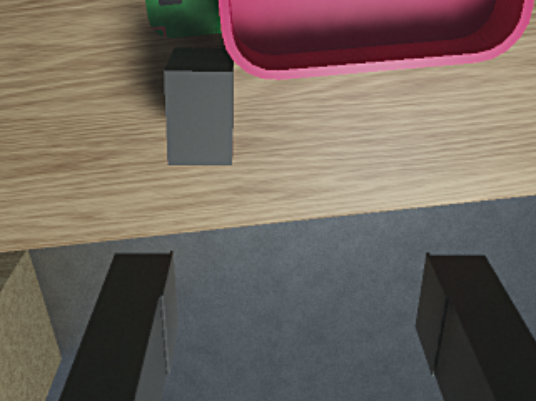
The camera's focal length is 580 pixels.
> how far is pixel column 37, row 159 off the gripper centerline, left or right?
Left by 18.0 cm.
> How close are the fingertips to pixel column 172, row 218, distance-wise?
About 33.6 cm.
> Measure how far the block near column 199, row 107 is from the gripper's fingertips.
About 23.8 cm.
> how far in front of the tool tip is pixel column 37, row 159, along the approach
About 28.5 cm.
